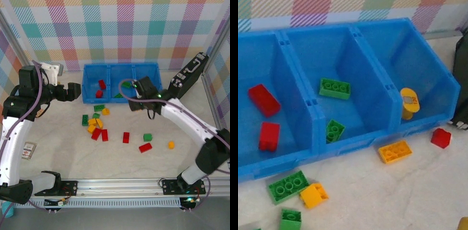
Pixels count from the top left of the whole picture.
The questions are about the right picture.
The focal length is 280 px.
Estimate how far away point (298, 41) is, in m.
0.543
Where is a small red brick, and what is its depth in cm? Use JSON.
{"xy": [440, 138], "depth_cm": 58.7}
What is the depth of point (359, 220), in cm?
47.4
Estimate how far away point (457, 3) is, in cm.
77.5
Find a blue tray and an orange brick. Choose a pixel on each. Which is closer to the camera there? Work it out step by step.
Blue tray: pixel (253, 167), depth ≈ 42.6 cm
Orange brick: pixel (395, 151), depth ≈ 54.2 cm
Depths: 42.6 < 54.2
Closer: blue tray
